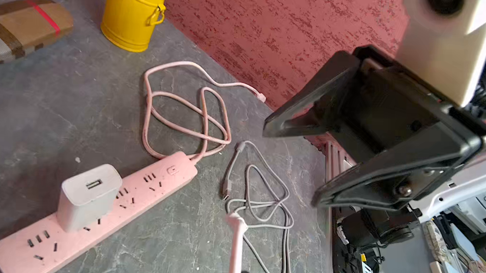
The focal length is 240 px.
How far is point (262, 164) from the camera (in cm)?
51.9
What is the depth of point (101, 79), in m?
0.405
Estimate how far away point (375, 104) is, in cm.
17.5
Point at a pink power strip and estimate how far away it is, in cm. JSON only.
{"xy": [38, 249], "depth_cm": 21.6}
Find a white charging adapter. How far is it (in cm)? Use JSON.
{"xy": [89, 191], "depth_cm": 21.1}
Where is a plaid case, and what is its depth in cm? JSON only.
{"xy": [0, 32], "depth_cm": 31.1}
